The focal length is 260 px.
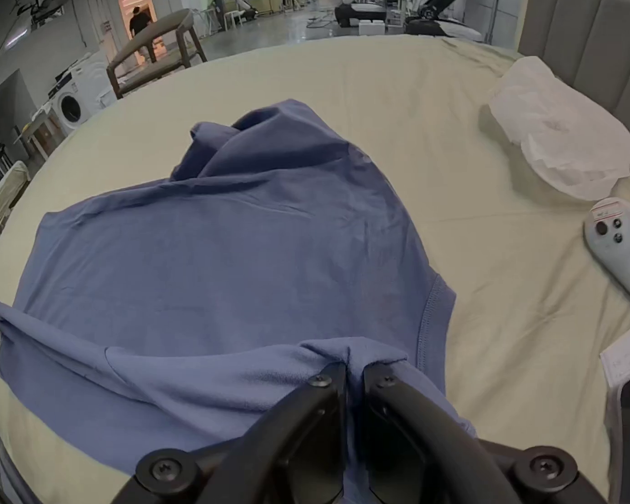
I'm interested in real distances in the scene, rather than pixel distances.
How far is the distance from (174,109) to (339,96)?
36.3 centimetres

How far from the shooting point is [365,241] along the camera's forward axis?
0.615ft

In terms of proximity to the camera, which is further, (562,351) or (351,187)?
(351,187)

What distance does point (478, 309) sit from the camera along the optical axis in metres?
0.157

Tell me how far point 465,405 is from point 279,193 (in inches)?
8.68

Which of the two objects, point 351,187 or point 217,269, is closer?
point 217,269

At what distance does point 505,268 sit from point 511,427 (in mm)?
123

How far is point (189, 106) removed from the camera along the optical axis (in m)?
0.441

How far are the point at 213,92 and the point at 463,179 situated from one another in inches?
20.07

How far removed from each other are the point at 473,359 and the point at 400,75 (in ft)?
1.530

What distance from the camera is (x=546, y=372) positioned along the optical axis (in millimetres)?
119

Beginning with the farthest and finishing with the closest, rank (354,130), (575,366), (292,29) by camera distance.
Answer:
(292,29)
(354,130)
(575,366)

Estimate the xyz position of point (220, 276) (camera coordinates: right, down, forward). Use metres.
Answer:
(-0.074, 0.019, 0.194)

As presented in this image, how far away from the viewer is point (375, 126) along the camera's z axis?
0.291m

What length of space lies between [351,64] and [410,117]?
255mm

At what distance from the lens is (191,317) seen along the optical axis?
0.181 metres

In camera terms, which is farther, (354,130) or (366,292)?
(354,130)

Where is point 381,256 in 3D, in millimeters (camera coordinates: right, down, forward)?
(47, 3, 179)

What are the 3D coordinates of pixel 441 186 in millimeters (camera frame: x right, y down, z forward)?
(120, -64, 223)

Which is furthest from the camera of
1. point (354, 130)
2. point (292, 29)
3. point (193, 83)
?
point (292, 29)

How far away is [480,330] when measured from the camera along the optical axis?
149 mm

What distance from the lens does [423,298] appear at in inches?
6.14

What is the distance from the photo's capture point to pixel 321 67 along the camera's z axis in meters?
0.442
